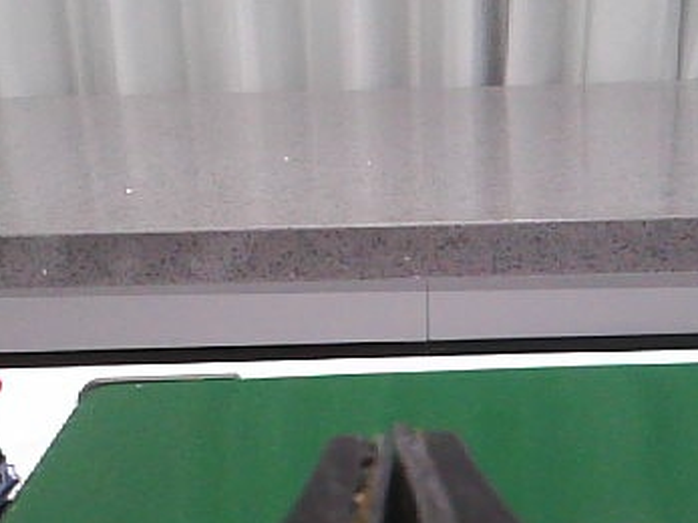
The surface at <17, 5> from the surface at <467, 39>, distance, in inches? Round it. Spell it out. nineteen inches
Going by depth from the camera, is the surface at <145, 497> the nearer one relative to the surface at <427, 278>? yes
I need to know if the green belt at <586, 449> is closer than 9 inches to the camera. no
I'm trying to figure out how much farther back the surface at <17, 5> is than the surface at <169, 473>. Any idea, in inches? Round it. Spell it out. twenty-seven inches
